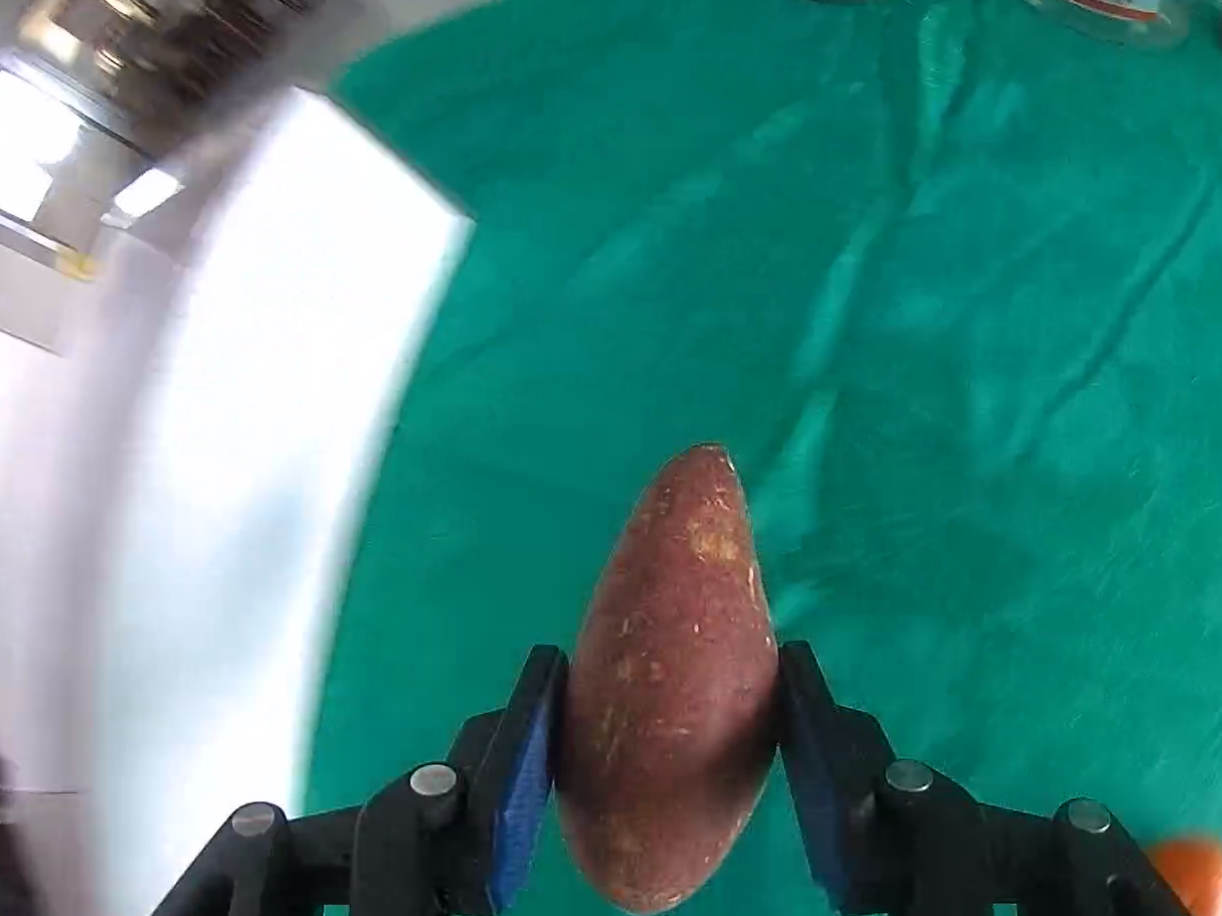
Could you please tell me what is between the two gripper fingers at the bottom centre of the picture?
A sweet potato
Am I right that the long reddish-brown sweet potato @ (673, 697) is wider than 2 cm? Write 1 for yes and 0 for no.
1
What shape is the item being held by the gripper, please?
Long and oval, with tapered ends
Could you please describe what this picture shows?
A black two-fingered gripper is holding a reddish-brown sweet potato above a wrinkled green surface, with a blurry white area on the left.
